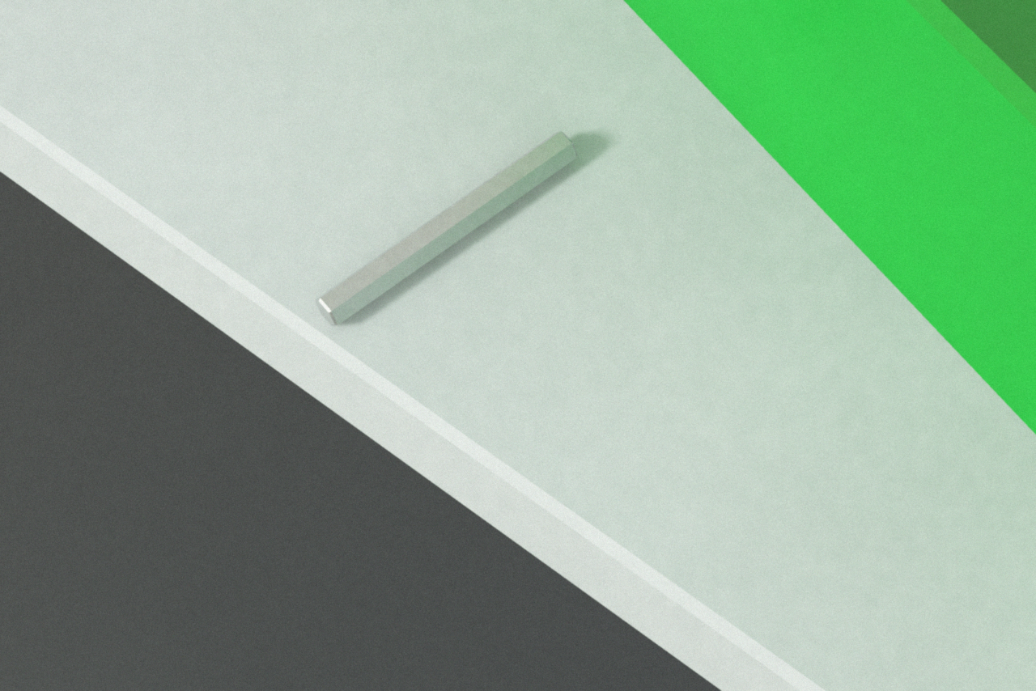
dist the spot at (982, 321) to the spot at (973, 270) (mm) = 12
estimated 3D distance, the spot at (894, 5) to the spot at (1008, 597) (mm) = 106
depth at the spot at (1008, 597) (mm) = 394
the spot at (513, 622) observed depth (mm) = 1156
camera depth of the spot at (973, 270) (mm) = 393
